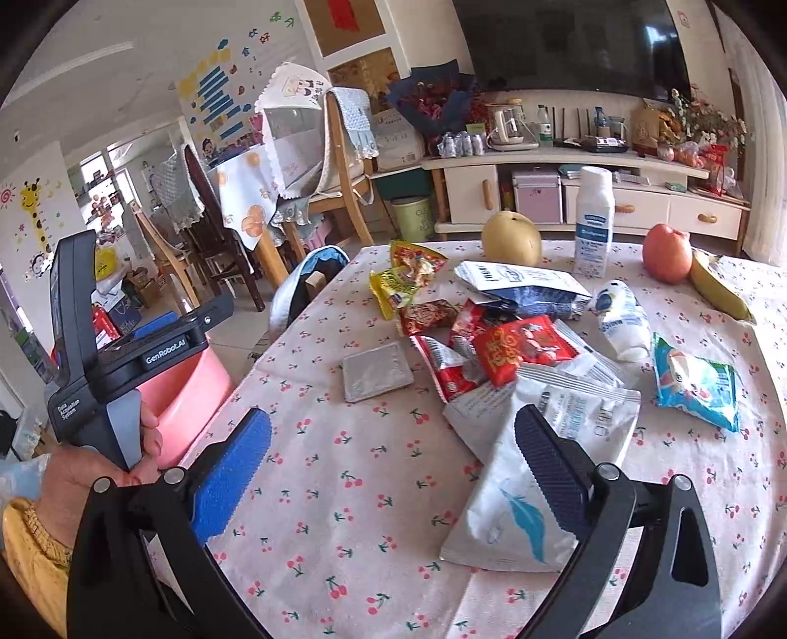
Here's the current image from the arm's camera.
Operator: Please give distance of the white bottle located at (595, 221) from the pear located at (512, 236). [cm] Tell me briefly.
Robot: Close to 10.7 centimetres.
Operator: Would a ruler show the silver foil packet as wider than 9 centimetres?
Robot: no
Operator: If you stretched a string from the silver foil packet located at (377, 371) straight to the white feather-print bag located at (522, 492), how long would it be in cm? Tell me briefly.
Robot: Estimated: 16.9 centimetres.
